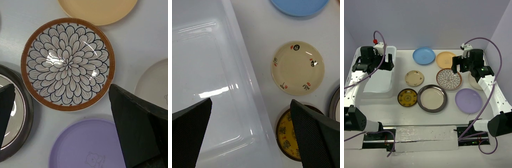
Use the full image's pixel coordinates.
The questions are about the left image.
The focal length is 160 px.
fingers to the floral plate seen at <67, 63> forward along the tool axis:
171 millimeters
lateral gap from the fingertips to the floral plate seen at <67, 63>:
6 millimeters to the right
